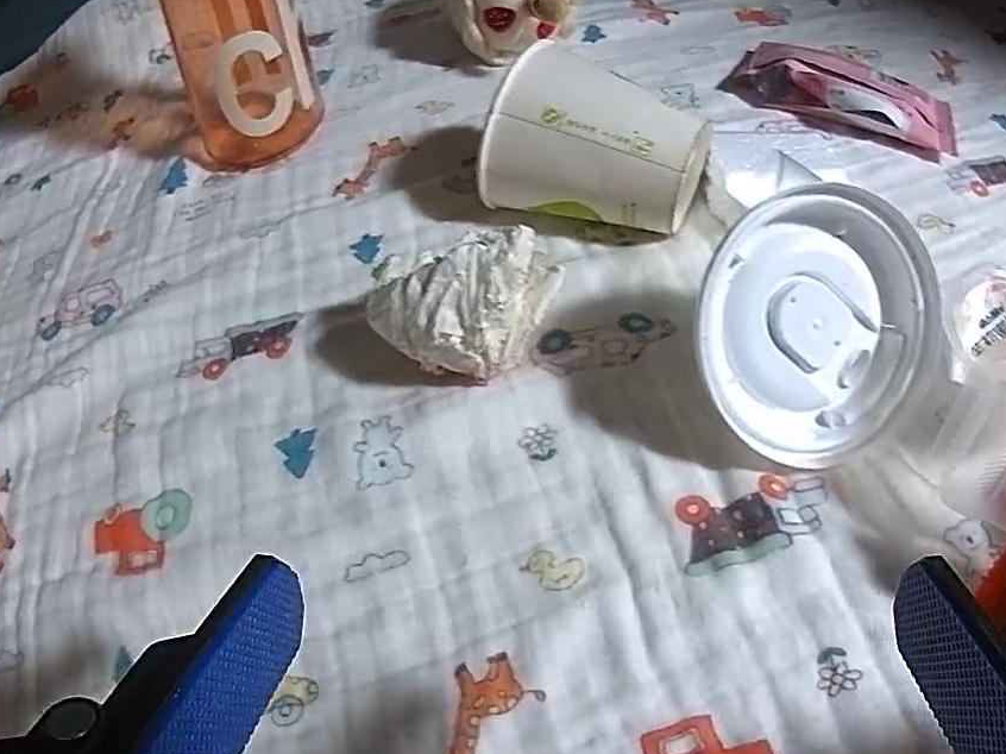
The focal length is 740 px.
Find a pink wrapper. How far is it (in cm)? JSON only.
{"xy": [829, 90], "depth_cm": 36.1}
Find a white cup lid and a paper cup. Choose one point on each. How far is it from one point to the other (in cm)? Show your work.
White cup lid: pixel (816, 332), depth ≈ 24.3 cm
Paper cup: pixel (584, 144), depth ≈ 28.3 cm
Offset across the image ≈ 11.0 cm
Depth offset = 28.3 − 24.3 = 4.0 cm
Total distance = √(offset across the image² + depth offset²) = √(11.0² + 4.0²) = 11.7 cm
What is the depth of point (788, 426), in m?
0.248
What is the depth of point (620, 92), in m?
0.287
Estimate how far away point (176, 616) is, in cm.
20.3
